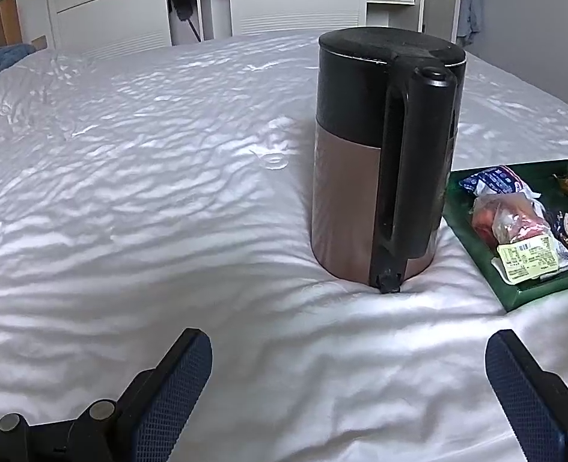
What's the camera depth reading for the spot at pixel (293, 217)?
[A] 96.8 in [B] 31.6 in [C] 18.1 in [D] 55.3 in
[C] 18.1 in
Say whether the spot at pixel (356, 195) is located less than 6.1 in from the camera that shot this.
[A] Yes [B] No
[B] No
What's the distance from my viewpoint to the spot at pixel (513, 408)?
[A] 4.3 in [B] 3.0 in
[B] 3.0 in
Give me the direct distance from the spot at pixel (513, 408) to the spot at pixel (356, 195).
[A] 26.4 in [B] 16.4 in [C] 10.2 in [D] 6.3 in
[C] 10.2 in
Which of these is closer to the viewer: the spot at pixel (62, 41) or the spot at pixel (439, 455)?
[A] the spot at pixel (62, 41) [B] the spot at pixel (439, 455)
[B] the spot at pixel (439, 455)
